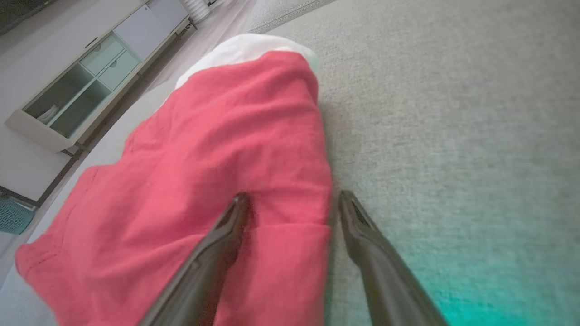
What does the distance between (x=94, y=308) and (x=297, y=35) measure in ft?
0.860

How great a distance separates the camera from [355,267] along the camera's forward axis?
8.5 cm

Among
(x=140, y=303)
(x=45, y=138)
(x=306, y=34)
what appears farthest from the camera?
(x=45, y=138)

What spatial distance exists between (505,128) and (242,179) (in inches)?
4.18

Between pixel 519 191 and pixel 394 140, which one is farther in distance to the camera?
pixel 394 140

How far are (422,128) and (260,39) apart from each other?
8.9cm

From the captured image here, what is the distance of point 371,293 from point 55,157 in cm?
250.3

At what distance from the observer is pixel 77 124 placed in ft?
5.478

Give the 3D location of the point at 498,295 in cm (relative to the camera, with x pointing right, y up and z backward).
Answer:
(6.1, -3.4, -6.3)

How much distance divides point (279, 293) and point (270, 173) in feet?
0.151

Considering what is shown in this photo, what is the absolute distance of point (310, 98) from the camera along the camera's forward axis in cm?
10.5

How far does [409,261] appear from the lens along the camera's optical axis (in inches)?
3.06

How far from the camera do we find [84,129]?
1.650 metres

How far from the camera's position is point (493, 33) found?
0.108m

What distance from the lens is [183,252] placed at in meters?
0.093

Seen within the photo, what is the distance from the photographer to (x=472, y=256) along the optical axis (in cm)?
7.0

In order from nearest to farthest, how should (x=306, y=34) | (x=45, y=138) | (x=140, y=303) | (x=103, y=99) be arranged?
(x=140, y=303), (x=306, y=34), (x=45, y=138), (x=103, y=99)

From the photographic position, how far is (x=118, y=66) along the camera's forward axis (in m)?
1.888

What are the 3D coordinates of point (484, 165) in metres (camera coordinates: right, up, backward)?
(0.071, 0.006, -0.080)

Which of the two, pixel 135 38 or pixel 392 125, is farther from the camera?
pixel 135 38

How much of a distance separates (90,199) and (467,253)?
0.582 ft

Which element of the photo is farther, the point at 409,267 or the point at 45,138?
the point at 45,138

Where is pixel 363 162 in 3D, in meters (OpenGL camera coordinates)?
(0.034, 0.009, -0.104)
